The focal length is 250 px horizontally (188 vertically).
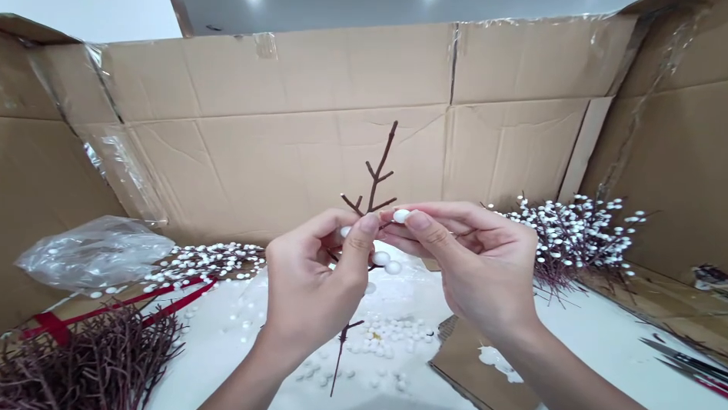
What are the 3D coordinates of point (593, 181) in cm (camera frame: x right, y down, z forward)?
(56.4, -7.5, 62.8)

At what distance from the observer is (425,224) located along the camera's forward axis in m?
0.145

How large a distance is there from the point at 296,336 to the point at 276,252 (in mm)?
58

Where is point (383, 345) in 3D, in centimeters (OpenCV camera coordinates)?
(2.8, 26.8, 33.0)

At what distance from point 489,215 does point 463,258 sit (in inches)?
1.56

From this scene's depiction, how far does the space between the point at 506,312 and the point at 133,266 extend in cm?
68.9

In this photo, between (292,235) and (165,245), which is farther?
(165,245)

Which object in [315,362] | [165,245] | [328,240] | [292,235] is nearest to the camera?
[292,235]

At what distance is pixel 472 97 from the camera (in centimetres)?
57.8

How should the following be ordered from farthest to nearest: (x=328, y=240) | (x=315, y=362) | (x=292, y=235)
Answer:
1. (x=315, y=362)
2. (x=328, y=240)
3. (x=292, y=235)

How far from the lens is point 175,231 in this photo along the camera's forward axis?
67.9cm

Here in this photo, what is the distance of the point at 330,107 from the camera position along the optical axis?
0.565m

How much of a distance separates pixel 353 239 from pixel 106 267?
60.3 centimetres

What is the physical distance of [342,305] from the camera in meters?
0.122

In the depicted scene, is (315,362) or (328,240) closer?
(328,240)

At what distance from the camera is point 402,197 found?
2.150 feet

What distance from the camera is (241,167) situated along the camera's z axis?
0.608 metres

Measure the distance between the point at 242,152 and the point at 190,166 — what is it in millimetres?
135

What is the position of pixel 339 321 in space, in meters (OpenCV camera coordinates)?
(-0.013, 0.083, 0.125)

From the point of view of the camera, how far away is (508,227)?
0.145 meters

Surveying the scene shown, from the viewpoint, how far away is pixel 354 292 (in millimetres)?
124

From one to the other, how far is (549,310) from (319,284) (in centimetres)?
46.5
